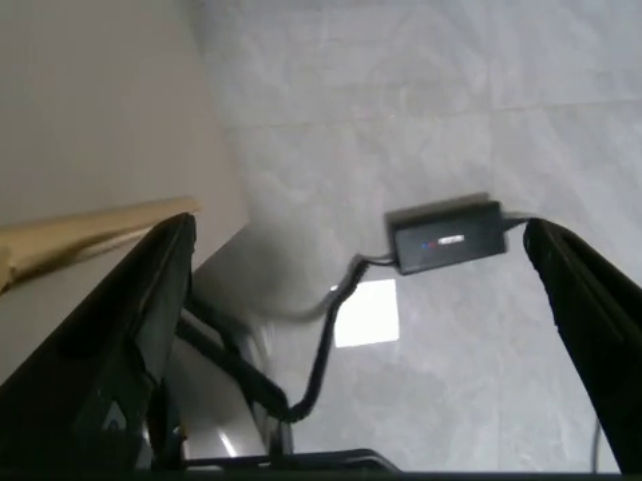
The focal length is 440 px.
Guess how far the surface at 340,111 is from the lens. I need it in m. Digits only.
0.747
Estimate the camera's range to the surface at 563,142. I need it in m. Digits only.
0.775
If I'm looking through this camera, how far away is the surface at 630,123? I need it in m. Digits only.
0.773
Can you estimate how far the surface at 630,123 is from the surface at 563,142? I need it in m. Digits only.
0.128
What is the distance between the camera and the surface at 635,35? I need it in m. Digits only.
0.759
